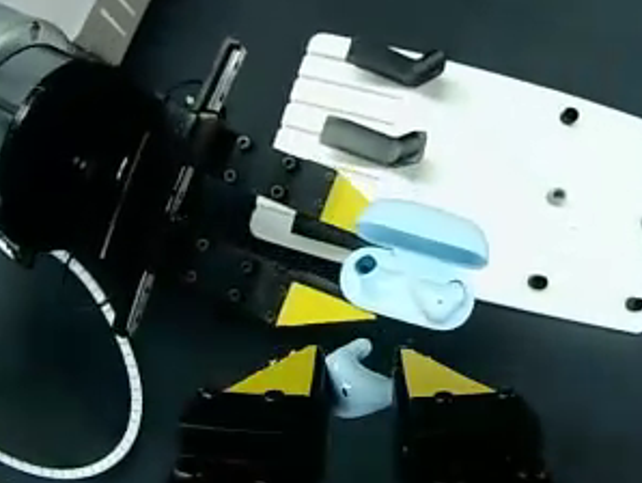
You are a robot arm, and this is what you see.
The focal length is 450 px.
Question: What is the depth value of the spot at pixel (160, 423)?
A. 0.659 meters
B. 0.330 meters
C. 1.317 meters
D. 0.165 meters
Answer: B

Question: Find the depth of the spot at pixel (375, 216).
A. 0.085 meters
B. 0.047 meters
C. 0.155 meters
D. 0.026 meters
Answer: C

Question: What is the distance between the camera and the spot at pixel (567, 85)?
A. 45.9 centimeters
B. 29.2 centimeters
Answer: B

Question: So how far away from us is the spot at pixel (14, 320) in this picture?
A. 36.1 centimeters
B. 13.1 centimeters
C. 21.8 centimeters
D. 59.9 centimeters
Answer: A

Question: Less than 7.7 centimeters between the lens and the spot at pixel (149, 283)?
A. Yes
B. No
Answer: B

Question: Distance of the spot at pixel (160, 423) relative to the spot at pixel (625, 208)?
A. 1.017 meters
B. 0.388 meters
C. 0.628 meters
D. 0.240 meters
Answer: B

